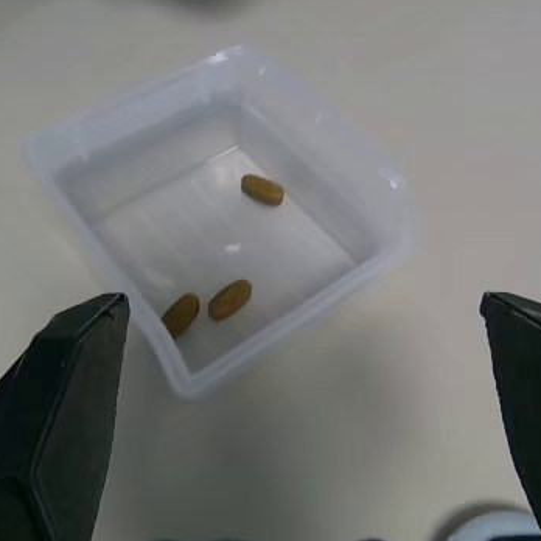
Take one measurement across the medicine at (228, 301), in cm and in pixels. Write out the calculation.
Physical size ≈ 1.6 cm
Edge pixels: (208, 315), (251, 286)
Size in the image = √((251 - 208)² + (315 - 286)²) = 52 px
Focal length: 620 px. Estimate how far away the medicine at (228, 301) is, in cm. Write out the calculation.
Distance from the camera = focal length × physical size / size in the image = 620 × 1.6 / 52 = 19.1 cm
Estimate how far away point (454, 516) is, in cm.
16.3
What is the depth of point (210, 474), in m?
0.171
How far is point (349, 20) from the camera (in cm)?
28.9
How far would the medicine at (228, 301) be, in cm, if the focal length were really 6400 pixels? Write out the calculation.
Distance from the camera = focal length × physical size / size in the image = 6400 × 1.6 / 52 = 196.9 cm
